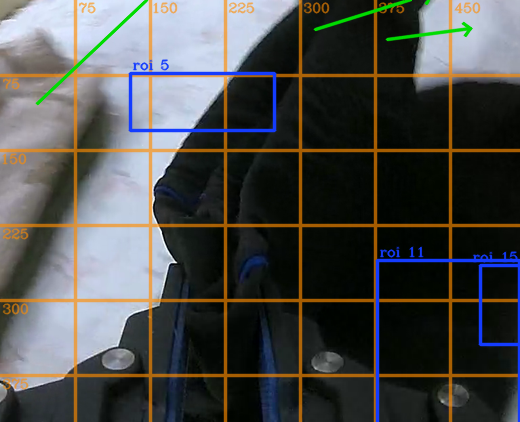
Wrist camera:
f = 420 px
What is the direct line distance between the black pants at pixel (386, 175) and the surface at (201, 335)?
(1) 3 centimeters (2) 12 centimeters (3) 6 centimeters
2
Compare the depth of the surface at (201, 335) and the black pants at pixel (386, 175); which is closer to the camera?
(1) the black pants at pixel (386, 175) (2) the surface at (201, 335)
2
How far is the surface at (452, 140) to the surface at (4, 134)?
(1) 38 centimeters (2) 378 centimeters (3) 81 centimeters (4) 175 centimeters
1
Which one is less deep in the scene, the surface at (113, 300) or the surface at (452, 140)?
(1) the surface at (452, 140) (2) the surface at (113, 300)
1
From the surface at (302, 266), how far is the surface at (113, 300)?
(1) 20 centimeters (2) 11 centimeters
1
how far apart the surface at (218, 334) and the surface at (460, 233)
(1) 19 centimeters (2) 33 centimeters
1
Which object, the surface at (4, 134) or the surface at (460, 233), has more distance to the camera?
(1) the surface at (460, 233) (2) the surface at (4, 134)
2
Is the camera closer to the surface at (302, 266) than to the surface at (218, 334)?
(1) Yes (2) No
2
